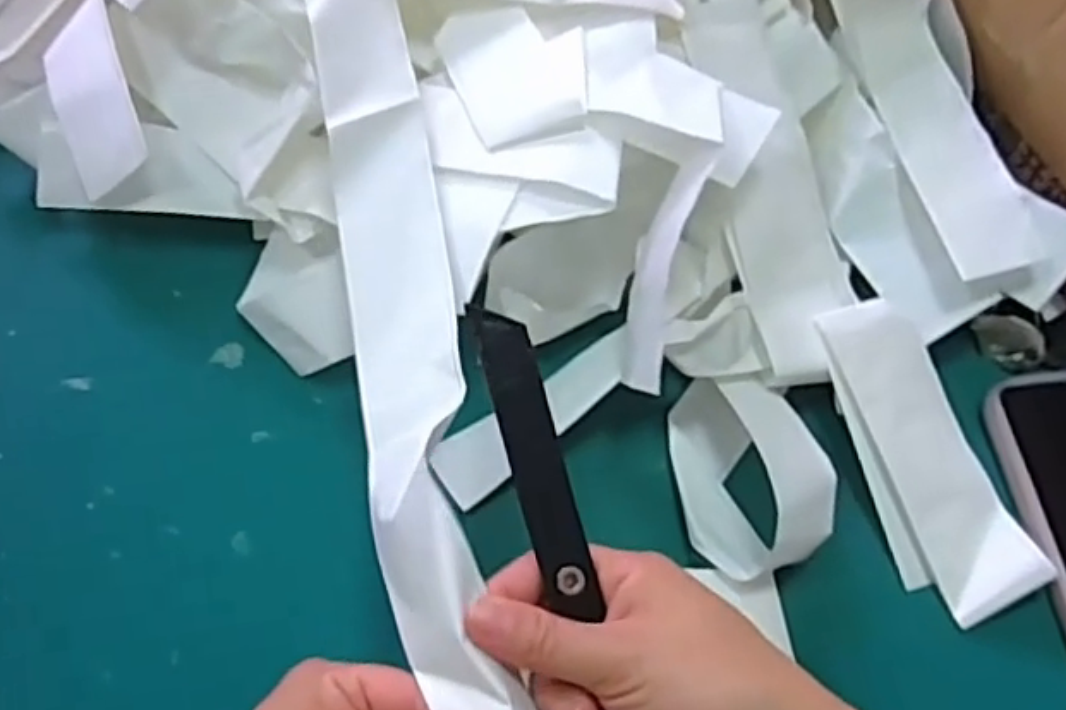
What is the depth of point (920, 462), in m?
0.42
